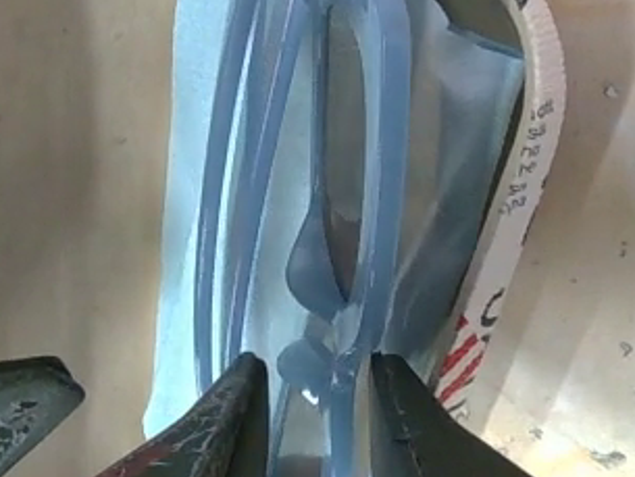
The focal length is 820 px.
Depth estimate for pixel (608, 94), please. 12.8 centimetres or so.
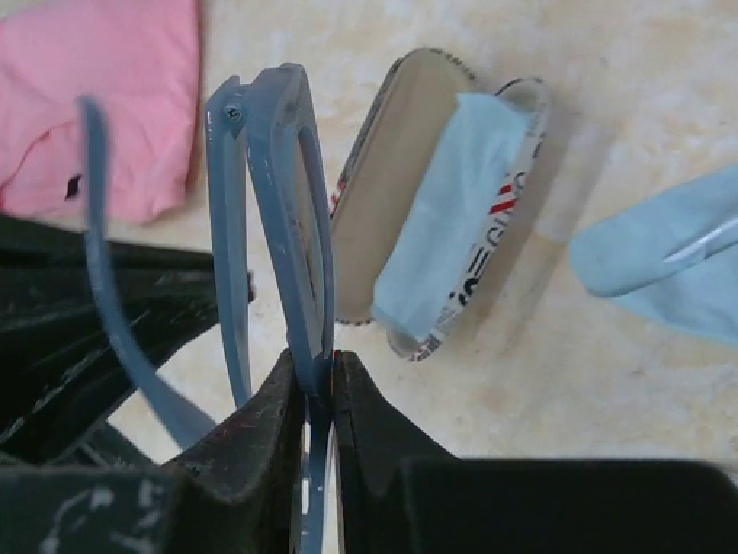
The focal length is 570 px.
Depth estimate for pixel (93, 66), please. 44.0 centimetres or so.
